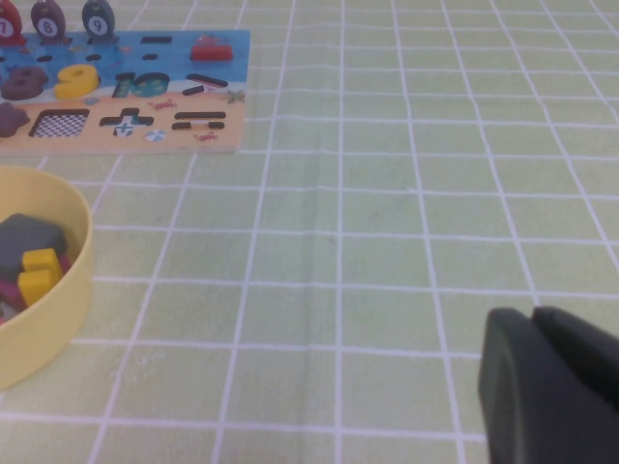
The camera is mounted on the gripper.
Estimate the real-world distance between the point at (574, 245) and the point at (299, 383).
Roughly 17.0 centimeters in a straight line.

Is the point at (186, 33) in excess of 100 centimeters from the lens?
no

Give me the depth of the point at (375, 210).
34.2 centimeters.

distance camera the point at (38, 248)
Approximately 28.2 centimeters.

